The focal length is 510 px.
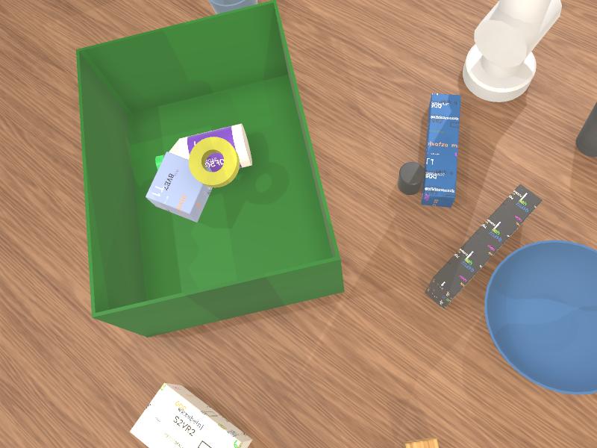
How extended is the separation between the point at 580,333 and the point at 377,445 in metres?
0.312

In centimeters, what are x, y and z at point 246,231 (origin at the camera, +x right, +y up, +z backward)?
(-8.1, -1.2, -79.7)

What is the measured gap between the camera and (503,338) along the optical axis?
683 mm

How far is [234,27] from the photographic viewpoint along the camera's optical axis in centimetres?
76.3

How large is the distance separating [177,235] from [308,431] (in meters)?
0.353

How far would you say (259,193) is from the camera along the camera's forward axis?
81.7cm

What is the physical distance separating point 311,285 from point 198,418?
0.219 meters

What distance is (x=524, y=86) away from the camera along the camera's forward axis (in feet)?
2.633

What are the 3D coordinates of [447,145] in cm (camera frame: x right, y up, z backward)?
(22.5, 11.9, -77.1)

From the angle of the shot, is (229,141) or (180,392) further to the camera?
(229,141)

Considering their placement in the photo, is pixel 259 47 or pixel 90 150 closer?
pixel 90 150

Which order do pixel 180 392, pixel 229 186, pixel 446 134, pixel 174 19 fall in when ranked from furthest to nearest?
pixel 174 19 > pixel 229 186 > pixel 446 134 > pixel 180 392

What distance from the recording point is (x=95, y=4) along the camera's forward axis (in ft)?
3.284

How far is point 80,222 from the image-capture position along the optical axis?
0.838 metres

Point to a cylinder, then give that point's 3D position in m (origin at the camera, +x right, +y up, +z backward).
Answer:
(410, 178), at (0.166, 0.068, -0.757)

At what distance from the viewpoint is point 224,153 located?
70.3 cm

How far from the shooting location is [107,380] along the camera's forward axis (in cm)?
74.4

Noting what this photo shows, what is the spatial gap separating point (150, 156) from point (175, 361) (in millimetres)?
343

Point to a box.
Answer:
(482, 246)
